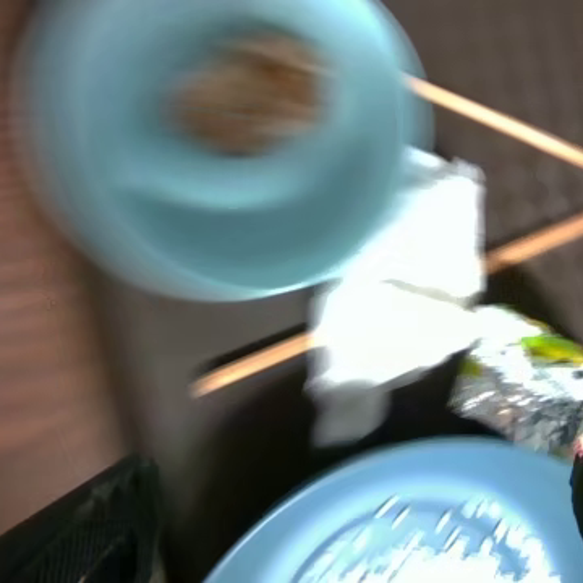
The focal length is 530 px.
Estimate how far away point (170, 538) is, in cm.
21.2
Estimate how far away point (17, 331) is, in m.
0.201
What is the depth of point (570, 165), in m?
0.253
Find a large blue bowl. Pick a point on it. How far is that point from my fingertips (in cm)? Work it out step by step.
Where the fingertips would meet: pixel (364, 478), depth ≈ 9.5 cm
Large blue bowl: pixel (212, 225), depth ≈ 20.7 cm
Forward = object depth - fingertip depth = 20.7 - 9.5 = 11.2 cm
Right of the fingertips ≈ -6.1 cm
Down from the fingertips ≈ -6.0 cm
Total distance = sqrt(forward^2 + right^2 + down^2) = sqrt(11.2^2 + (-6.1)^2 + (-6.0)^2) = 14.1 cm
